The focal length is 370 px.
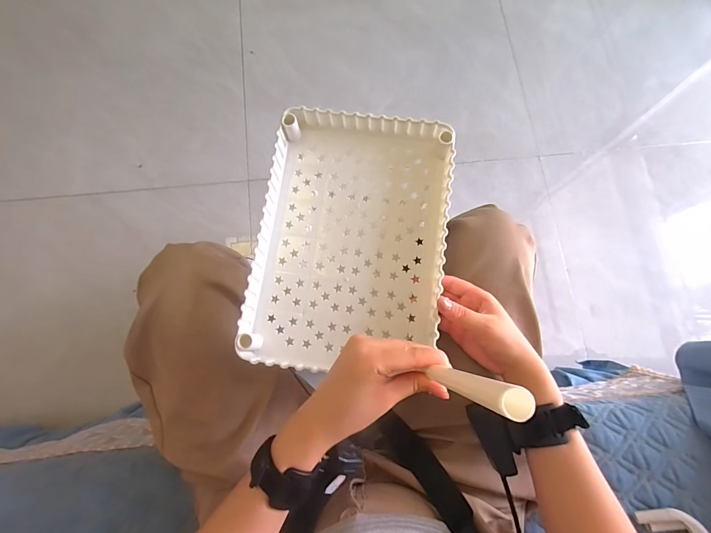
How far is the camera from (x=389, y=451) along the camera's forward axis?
50.8cm

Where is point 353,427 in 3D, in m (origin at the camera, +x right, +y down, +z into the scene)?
(-0.002, 0.128, 0.291)

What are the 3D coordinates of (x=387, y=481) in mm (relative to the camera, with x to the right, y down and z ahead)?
(36, 241, 413)

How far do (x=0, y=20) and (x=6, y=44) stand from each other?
0.107m

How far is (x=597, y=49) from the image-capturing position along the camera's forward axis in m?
1.320

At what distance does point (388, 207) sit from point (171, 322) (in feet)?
0.888

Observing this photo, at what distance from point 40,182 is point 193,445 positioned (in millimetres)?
1052

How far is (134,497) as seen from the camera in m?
0.475

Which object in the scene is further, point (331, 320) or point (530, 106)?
point (530, 106)

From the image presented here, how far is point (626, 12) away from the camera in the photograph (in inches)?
57.15

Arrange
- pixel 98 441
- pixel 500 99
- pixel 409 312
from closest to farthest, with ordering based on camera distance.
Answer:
pixel 409 312 → pixel 98 441 → pixel 500 99

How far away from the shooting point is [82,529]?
460 millimetres

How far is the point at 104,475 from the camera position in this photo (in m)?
0.483

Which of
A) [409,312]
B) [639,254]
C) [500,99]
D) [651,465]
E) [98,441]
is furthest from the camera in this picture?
[500,99]

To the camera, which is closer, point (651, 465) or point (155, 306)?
point (155, 306)

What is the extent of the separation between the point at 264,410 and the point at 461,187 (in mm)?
810

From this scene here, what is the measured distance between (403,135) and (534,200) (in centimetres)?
72.8

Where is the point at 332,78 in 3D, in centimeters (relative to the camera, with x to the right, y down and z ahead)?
(-6.8, -55.4, 108.6)

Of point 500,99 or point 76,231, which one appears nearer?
point 76,231

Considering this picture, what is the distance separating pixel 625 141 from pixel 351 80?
2.717 ft

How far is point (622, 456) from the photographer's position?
1.597ft

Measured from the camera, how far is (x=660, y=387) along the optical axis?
22.95 inches

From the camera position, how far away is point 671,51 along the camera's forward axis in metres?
1.322
